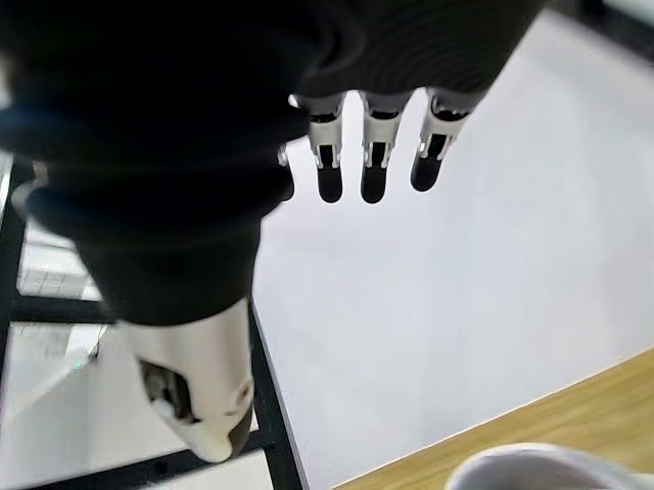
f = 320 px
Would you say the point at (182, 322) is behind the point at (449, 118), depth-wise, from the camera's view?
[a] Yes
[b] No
[b]

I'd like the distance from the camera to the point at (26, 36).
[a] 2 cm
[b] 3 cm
[b]

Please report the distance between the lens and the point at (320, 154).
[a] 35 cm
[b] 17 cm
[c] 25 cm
[b]

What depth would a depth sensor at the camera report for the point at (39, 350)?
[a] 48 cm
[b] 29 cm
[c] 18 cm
[a]

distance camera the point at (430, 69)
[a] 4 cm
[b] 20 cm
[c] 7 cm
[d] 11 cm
[c]

